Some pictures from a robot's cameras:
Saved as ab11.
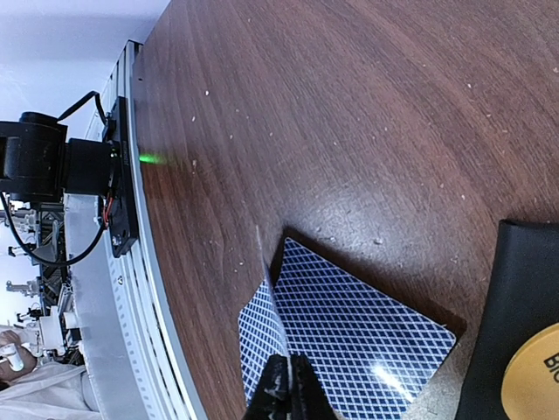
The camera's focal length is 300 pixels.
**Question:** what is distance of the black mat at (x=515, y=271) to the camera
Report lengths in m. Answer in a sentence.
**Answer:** I'd estimate 0.067 m.

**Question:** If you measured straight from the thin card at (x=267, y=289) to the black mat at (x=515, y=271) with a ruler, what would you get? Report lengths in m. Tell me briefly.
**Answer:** approx 0.109 m

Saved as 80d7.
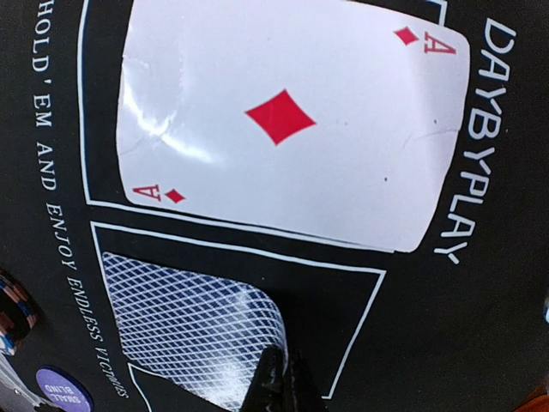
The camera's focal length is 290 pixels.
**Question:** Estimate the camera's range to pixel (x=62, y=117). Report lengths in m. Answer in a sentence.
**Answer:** The camera is 0.068 m from pixel (x=62, y=117).

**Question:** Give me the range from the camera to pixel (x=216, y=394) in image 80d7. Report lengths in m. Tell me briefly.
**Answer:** Somewhere near 0.102 m.

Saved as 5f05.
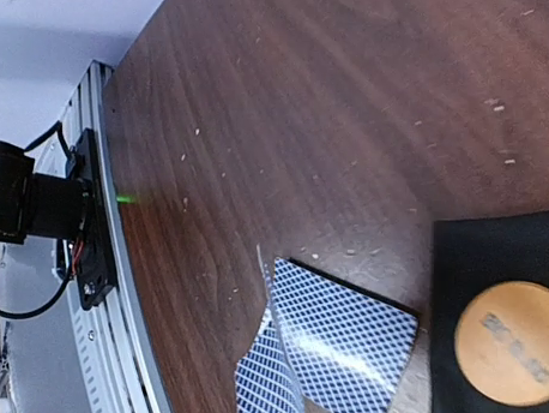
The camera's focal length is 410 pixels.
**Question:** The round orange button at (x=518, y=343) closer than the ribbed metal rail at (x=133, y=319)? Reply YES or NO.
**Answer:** YES.

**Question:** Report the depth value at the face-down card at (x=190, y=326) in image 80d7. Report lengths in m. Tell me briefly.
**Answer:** 0.093 m from the camera.

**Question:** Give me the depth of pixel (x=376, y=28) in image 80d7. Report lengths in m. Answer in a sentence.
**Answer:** It's about 0.055 m away.

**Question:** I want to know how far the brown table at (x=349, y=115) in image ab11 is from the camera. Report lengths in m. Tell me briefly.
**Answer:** Maybe 0.123 m.

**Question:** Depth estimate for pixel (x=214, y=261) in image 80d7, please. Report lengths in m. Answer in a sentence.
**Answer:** The camera is 0.084 m from pixel (x=214, y=261) in image 80d7.

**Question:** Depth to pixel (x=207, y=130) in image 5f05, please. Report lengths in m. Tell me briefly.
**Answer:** Looks like 0.287 m.

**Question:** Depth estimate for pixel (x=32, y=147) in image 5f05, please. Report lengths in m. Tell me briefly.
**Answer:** 0.340 m from the camera.

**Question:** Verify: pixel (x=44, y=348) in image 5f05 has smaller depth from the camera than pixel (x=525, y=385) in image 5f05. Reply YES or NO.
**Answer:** NO.

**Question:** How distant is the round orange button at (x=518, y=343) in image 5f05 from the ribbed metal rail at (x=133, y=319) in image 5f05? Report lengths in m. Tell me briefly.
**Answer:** Just about 0.286 m.

